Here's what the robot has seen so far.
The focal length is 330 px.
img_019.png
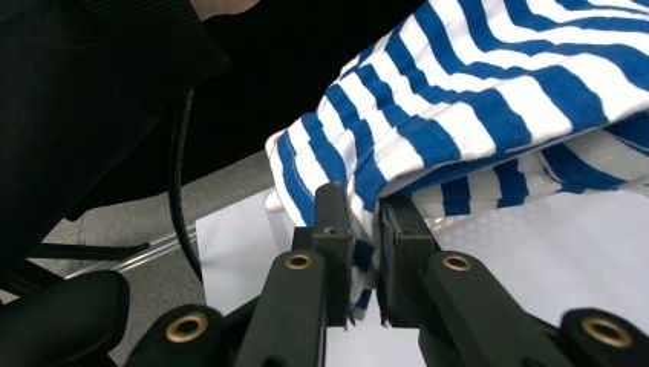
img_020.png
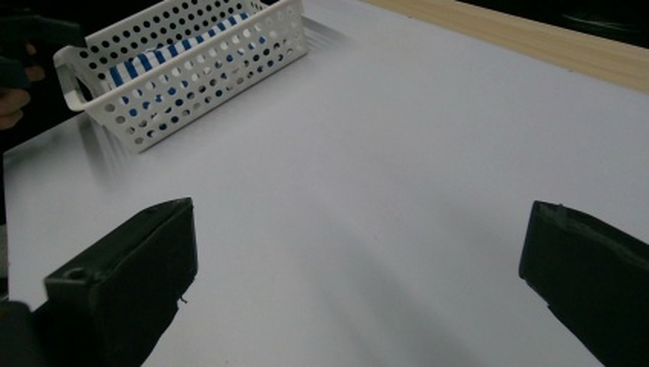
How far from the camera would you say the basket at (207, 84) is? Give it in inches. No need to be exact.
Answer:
14
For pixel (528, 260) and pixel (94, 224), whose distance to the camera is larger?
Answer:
pixel (94, 224)
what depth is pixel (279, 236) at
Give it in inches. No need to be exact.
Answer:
10
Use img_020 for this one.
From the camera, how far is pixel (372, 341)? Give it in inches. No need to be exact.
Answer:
8
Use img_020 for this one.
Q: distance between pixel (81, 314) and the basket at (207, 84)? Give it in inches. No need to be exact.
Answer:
13
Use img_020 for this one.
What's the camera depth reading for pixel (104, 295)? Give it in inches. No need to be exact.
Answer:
2
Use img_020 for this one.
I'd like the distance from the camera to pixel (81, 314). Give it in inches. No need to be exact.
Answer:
2
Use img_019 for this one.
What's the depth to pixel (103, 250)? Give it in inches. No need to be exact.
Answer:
47
